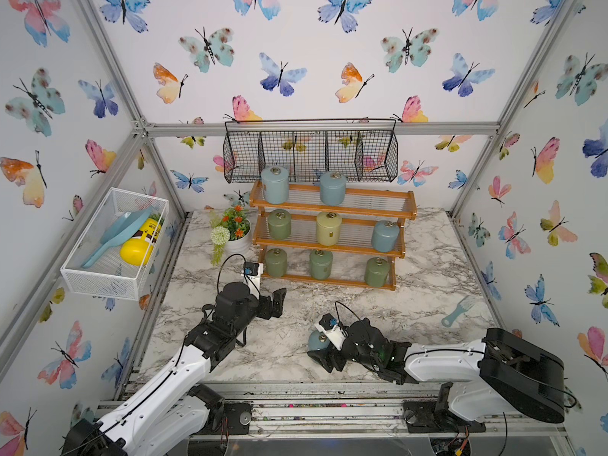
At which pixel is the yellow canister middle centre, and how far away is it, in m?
(328, 223), 0.881 m
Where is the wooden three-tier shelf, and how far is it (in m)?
(357, 242), 0.969 m
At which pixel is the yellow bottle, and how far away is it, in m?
(137, 250), 0.708 m
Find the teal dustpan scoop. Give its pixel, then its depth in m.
(122, 229), 0.687 m
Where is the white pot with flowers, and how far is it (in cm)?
(232, 236), 101.1 cm
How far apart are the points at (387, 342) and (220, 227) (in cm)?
63.0
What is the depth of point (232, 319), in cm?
60.9
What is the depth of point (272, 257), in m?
0.983
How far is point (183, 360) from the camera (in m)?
0.525
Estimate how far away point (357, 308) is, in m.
0.965
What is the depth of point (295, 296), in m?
0.989
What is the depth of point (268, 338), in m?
0.899
